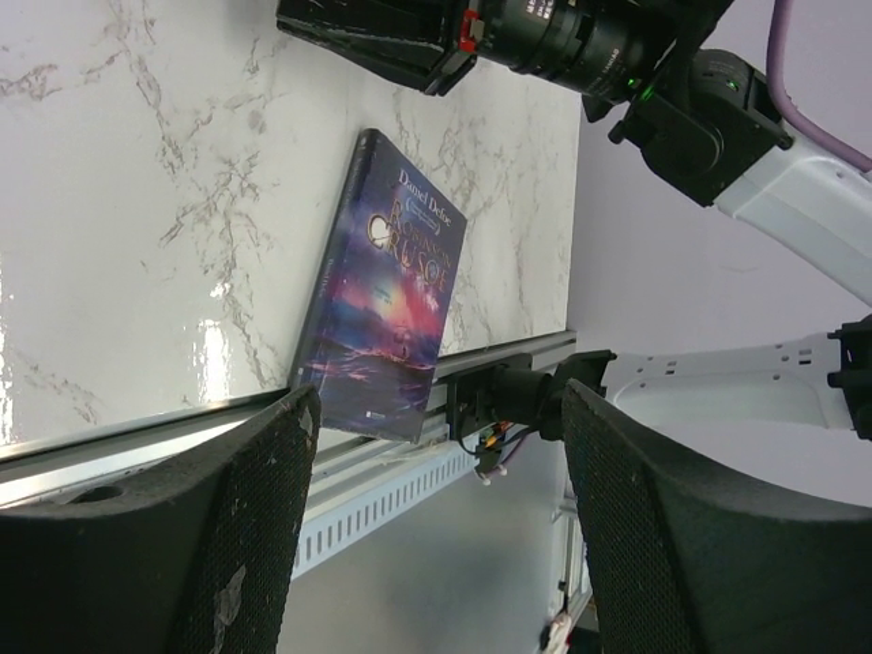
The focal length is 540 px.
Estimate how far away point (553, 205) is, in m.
0.741
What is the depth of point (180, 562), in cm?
7.3
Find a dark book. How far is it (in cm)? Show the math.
Location: (371, 341)
Edge pixels: (349, 430), (412, 164)
Span in the image = sqrt((412 - 349)**2 + (430 - 164)**2) = 273 px
Actual span ~ 21.2 cm
Distance = focal length * actual span / span in the image = 540 * 21.2 / 273 = 41.9 cm
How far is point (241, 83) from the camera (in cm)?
30.8
